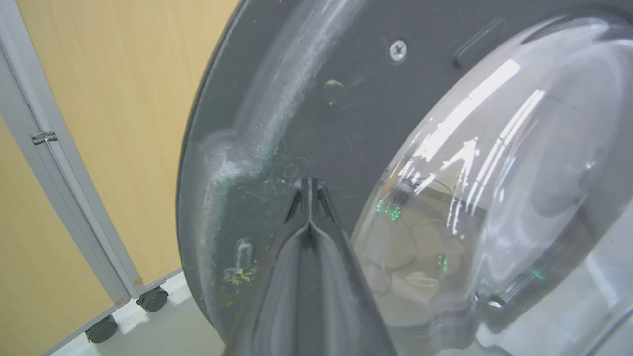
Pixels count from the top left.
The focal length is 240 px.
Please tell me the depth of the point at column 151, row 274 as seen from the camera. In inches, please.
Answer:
~22.8 inches
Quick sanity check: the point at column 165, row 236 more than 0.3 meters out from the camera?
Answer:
yes
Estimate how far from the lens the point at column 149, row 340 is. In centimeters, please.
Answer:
~57.4 centimeters
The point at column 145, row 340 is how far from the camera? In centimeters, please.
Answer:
~57.4 centimeters
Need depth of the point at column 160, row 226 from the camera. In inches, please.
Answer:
~21.7 inches
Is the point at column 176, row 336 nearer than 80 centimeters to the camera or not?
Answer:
yes
